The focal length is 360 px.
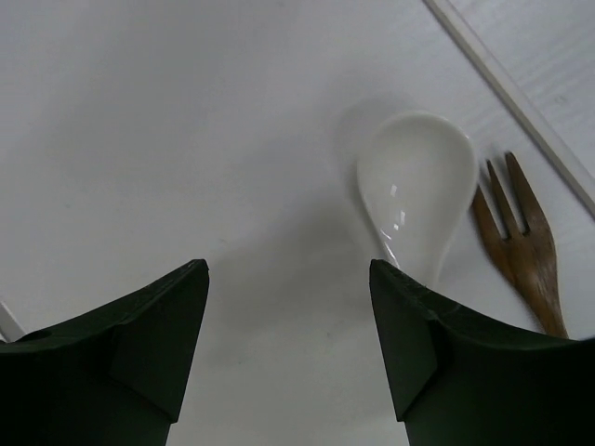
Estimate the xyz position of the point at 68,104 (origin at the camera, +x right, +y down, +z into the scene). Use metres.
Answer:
(-0.121, -0.065, 0.188)

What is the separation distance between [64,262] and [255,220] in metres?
0.13

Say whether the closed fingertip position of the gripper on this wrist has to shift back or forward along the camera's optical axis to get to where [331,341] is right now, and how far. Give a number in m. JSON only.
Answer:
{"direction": "forward", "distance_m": 0.035}

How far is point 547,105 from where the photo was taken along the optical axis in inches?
5.11

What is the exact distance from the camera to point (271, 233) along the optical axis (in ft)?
0.58

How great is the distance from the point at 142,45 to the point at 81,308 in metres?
0.16

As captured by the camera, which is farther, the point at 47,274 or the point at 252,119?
the point at 47,274

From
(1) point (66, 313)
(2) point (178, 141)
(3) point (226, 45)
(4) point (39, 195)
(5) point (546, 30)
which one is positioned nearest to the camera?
(5) point (546, 30)

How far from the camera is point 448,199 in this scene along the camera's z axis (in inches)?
5.85

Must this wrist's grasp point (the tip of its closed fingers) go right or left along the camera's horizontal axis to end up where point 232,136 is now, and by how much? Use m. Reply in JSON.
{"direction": "left", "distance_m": 0.025}

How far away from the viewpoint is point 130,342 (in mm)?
83

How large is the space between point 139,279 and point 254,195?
91mm

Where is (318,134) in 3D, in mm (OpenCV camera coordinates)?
(8, -40, 156)

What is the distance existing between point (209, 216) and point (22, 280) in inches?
6.10

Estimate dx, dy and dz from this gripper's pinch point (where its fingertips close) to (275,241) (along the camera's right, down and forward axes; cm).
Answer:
(-0.6, -1.0, 2.7)

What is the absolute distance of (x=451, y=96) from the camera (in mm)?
138

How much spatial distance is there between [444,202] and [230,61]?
110 millimetres

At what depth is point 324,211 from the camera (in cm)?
16.5

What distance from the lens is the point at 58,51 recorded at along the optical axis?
18.0 cm

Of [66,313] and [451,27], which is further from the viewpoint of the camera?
[66,313]

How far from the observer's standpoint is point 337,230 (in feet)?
0.55

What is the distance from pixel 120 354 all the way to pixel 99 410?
1.1 cm

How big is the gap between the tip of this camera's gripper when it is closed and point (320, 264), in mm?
29

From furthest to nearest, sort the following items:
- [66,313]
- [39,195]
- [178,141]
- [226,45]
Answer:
[66,313], [39,195], [178,141], [226,45]

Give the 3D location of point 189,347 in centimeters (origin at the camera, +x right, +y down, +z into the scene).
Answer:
(-3.8, 4.1, 12.5)

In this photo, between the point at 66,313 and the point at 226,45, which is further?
the point at 66,313

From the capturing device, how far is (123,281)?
8.41 inches
